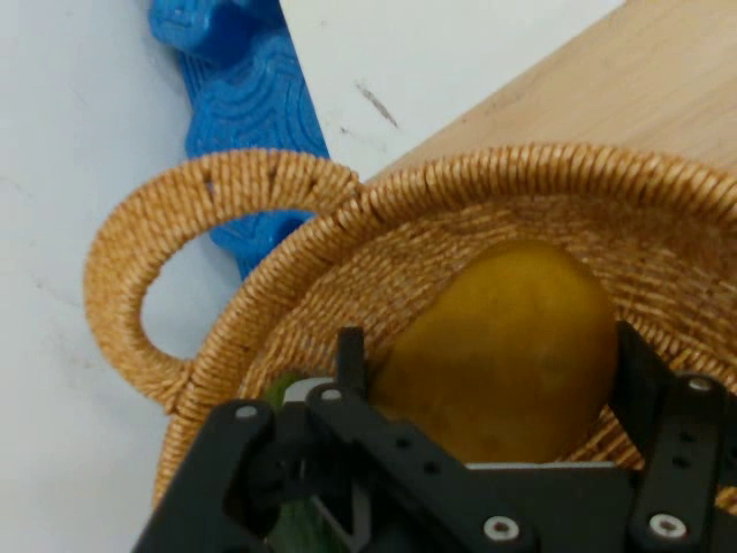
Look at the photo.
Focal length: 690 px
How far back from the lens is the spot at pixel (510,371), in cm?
16.9 centimetres

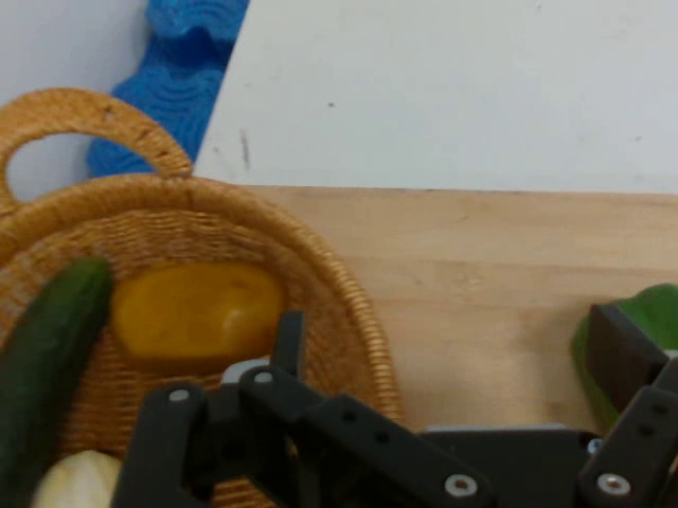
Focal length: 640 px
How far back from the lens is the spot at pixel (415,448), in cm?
10.3 centimetres

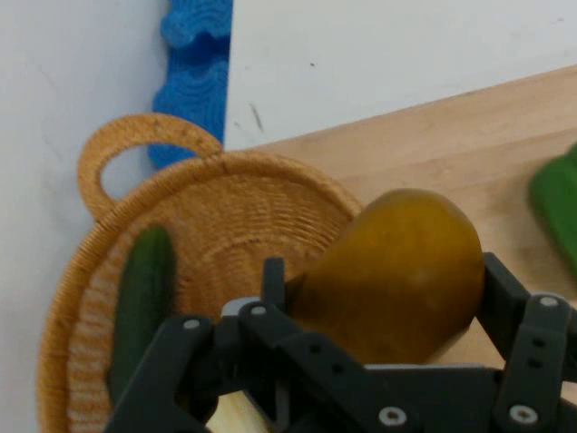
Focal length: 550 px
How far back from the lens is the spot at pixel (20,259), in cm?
47.0 centimetres

